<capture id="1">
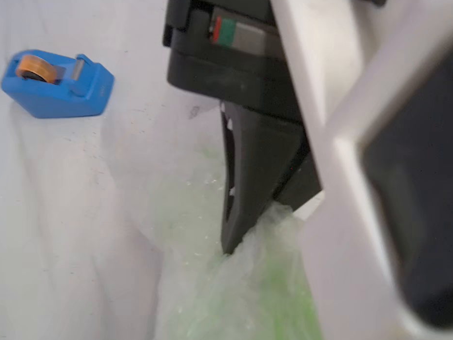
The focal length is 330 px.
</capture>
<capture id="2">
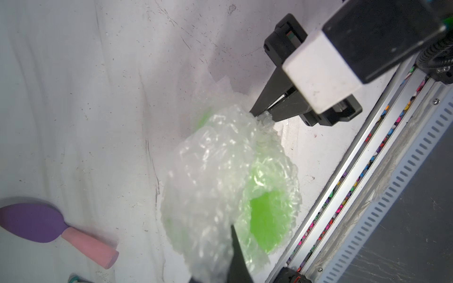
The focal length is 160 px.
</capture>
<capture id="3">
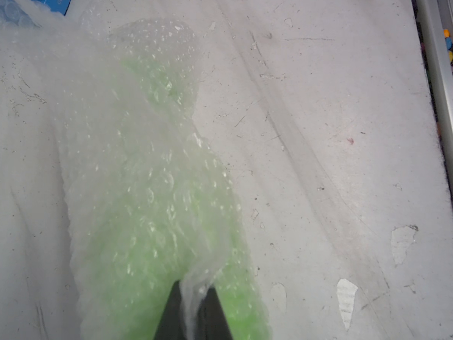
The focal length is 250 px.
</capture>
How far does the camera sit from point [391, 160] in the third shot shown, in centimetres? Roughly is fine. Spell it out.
twenty-two centimetres
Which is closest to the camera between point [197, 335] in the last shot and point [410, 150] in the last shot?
point [197, 335] in the last shot
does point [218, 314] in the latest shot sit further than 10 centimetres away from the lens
no
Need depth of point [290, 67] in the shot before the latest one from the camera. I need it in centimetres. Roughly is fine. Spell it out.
eight centimetres
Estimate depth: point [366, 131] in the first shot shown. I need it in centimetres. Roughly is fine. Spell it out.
six centimetres
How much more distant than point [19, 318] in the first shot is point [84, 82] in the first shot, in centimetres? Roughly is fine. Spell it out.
five centimetres
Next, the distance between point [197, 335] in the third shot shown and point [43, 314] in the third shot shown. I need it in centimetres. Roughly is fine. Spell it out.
twenty centimetres
